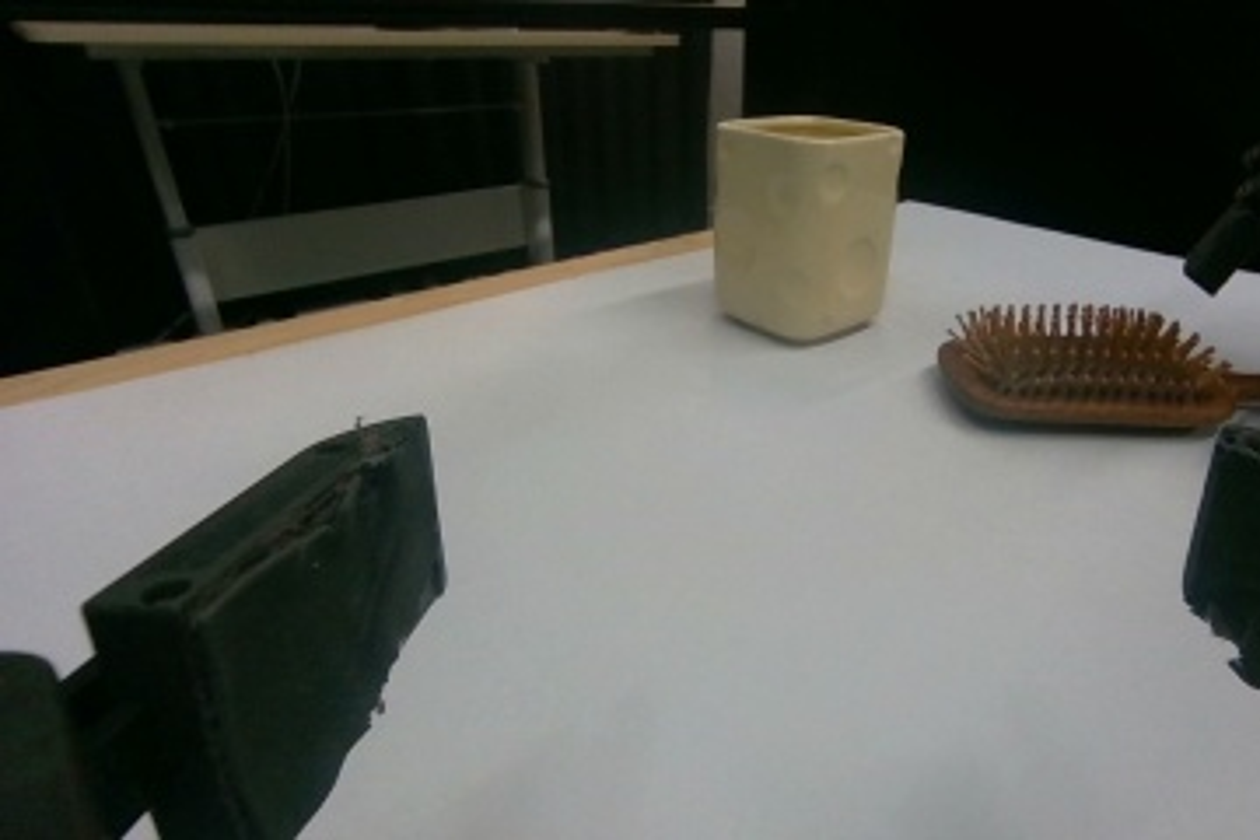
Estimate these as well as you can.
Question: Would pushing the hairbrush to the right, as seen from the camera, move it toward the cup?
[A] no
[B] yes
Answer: A

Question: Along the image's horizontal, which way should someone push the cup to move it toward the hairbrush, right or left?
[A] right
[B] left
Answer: A

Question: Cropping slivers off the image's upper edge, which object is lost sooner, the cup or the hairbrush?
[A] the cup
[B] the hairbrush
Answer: A

